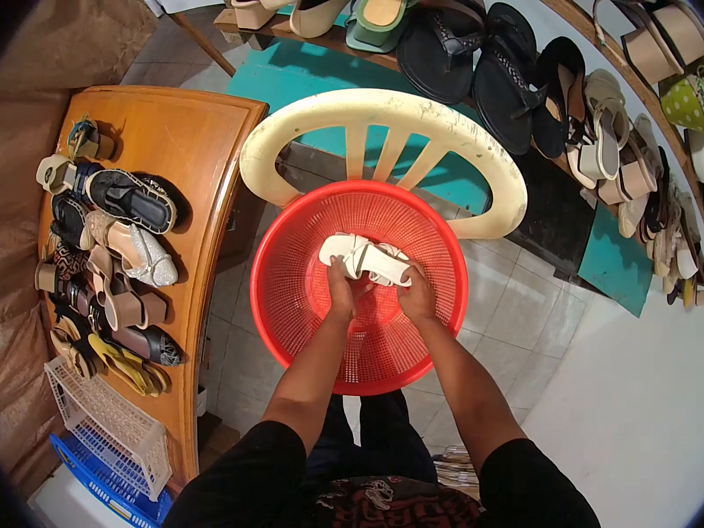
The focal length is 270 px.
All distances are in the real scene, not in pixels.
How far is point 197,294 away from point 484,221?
0.511 m

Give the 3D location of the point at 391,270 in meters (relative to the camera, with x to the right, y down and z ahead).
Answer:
(0.092, 0.016, 0.635)

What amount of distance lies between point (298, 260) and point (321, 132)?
316 mm

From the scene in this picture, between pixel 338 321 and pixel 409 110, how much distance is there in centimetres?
40.7

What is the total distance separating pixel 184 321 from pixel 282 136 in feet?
1.215

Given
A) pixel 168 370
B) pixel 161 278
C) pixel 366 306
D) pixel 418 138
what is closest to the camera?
pixel 418 138

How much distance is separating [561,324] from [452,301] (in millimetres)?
1220

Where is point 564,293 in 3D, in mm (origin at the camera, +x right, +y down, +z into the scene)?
(1192, 172, 1177)

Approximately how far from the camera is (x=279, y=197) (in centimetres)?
49.6

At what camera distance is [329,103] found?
278mm

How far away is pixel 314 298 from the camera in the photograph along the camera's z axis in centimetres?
73.4

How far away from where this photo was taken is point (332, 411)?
0.587 meters

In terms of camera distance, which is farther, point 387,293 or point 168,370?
point 387,293

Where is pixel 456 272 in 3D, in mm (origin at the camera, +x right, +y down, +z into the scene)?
(221, 17, 546)

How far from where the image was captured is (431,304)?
23.09 inches

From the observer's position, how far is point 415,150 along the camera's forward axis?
37.1cm

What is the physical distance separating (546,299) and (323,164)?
1329 millimetres

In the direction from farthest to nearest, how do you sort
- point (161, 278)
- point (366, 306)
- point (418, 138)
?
point (366, 306)
point (161, 278)
point (418, 138)

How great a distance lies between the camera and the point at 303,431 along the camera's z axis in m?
0.316

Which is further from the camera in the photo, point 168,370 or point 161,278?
point 168,370

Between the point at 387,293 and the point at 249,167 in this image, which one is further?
the point at 387,293

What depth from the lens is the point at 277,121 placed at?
29.1 centimetres

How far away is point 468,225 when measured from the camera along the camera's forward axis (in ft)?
1.533
